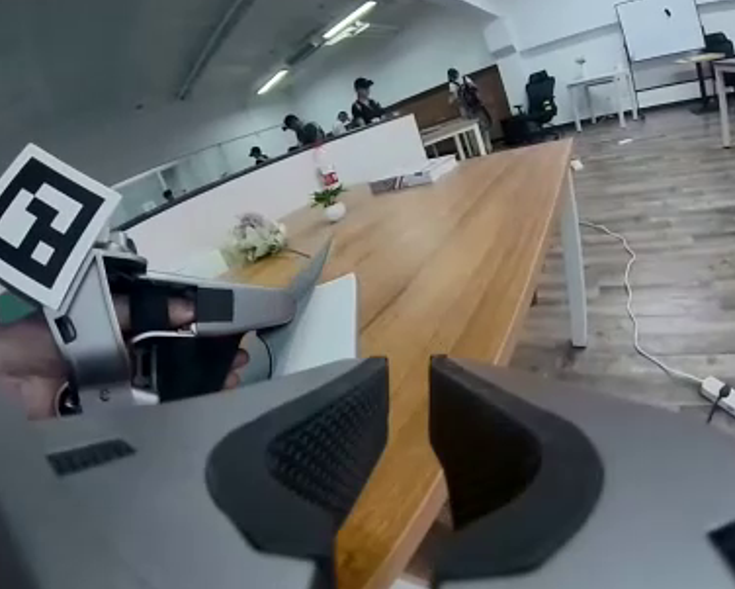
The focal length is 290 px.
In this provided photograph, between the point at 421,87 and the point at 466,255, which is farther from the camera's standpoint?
the point at 421,87

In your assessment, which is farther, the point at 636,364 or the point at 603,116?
the point at 603,116

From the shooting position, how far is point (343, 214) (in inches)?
29.33

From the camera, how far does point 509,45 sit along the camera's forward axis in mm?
3044

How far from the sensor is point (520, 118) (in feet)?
11.202

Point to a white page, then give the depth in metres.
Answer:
(317, 321), 0.330 metres

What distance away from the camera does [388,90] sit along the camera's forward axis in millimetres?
4742

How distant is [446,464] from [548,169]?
574 mm

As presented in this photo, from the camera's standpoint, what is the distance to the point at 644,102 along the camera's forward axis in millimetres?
2403

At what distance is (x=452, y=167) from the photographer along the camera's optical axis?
0.786m

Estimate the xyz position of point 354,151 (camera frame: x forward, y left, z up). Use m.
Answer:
(1.318, 0.075, 0.681)

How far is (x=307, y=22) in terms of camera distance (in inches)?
139.28

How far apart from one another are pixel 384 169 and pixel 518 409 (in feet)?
5.092

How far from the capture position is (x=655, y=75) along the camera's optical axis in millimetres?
2060

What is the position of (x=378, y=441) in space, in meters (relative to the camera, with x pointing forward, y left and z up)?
(0.116, -0.003, -0.057)

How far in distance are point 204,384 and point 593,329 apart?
1244 millimetres

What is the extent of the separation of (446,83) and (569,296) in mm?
4831

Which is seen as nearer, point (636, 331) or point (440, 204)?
point (440, 204)
